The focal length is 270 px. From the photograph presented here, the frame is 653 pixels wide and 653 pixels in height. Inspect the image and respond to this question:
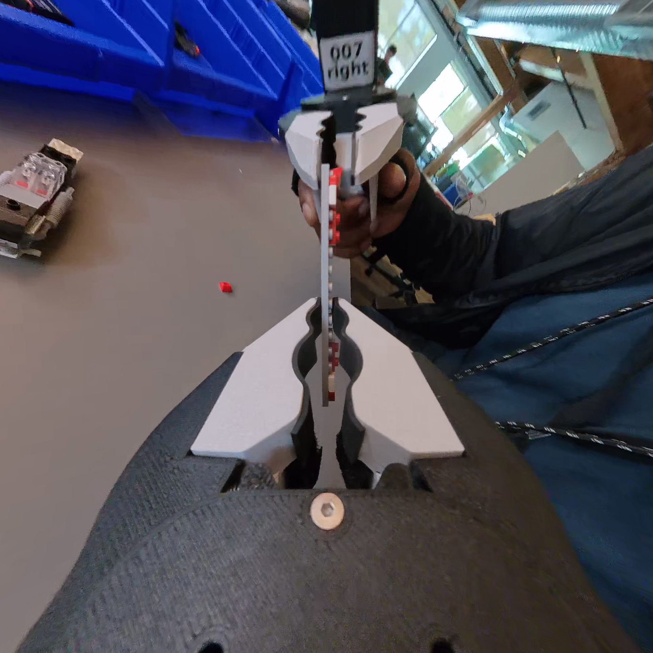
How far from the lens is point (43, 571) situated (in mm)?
108

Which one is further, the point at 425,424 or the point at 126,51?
the point at 126,51

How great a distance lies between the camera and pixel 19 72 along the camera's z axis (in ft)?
0.649

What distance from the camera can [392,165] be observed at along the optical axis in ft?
0.657

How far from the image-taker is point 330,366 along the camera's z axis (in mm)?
139

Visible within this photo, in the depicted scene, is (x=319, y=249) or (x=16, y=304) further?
(x=319, y=249)

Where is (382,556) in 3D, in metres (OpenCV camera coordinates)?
(0.009, 0.038, 0.045)

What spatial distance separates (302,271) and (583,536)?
32.0 cm

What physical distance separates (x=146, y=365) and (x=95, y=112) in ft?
0.801

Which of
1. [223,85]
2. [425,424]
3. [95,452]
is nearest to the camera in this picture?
[425,424]

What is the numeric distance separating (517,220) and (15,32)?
1.548 feet

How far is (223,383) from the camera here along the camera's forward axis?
83 millimetres

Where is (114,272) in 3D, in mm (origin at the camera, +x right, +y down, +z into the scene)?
(-143, -36, 184)

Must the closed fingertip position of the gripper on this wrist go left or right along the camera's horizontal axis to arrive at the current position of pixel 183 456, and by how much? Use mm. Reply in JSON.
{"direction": "left", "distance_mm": 33}

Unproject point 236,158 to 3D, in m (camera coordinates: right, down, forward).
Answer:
(-0.118, -0.220, 0.359)

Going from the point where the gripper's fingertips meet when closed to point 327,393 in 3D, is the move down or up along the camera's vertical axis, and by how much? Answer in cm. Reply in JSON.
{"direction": "down", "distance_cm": 5.0}

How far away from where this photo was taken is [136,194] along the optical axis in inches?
8.98

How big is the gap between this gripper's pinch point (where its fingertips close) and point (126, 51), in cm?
28.1

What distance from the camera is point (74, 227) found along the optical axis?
0.182 meters

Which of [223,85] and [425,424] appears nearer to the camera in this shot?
[425,424]

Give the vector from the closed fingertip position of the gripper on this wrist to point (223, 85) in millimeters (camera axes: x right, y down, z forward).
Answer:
(-124, -274, 177)

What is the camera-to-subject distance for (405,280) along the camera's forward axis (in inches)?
92.35

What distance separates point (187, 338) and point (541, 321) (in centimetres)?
31.6

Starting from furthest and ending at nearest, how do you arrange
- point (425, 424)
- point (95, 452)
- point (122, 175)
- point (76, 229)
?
1. point (122, 175)
2. point (76, 229)
3. point (95, 452)
4. point (425, 424)

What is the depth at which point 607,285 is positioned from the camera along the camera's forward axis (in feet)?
0.782

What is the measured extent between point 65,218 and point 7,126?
7.9 centimetres

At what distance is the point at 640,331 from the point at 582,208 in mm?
167
